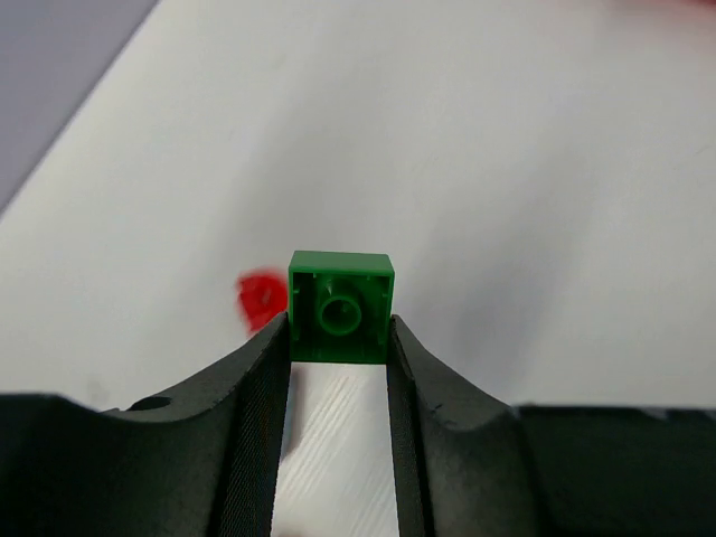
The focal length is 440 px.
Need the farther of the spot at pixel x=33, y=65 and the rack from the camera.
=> This photo doesn't show any rack.
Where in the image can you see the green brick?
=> x=341, y=308
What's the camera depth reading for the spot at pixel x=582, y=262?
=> Maybe 13.3 inches.
